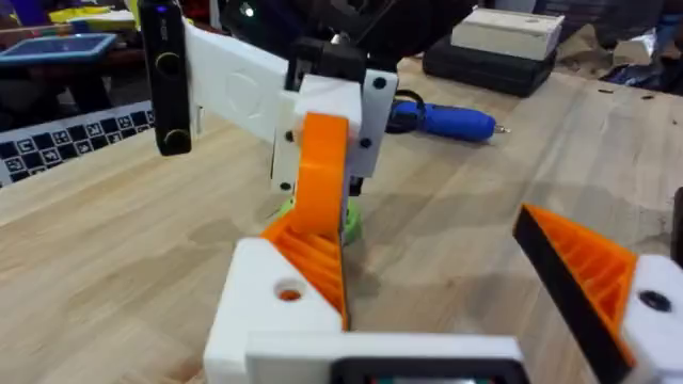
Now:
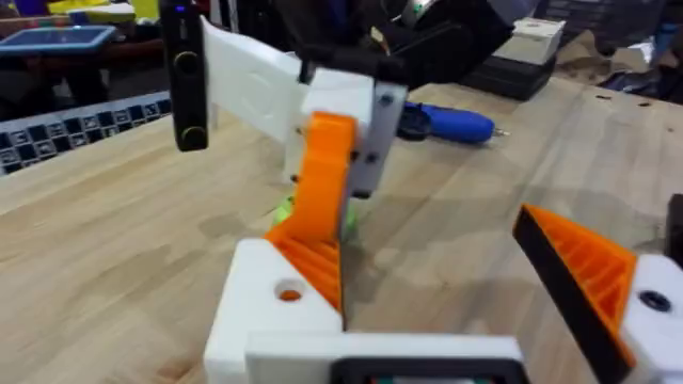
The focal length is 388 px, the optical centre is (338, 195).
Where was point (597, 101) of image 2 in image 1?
[599, 95]
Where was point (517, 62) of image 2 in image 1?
[516, 58]
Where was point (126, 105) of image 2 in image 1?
[129, 111]
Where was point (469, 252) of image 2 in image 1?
[472, 250]
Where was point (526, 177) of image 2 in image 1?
[529, 174]
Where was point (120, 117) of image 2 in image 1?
[123, 124]
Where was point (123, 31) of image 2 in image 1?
[123, 38]
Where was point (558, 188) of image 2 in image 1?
[562, 184]
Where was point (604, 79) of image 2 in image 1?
[606, 73]
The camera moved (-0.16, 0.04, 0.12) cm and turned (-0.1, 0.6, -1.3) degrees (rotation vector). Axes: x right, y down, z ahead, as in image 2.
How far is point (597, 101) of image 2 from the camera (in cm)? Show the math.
In image 1: (599, 95)
Lens distortion: small
With the camera's turn undone = (599, 95) rotated by (0.1, -0.6, 1.3) degrees = (595, 101)
Parallax in x = 595 - 597 = -2 px, too small to triangulate
Depth by eye ≈ 76.8 cm
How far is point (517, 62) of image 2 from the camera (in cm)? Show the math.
In image 1: (516, 58)
Lens distortion: small
With the camera's turn undone = (516, 58) rotated by (0.1, -0.6, 1.3) degrees = (514, 62)
Parallax in x = 514 - 517 = -3 px, too small to triangulate
Depth by eye ≈ 76.5 cm
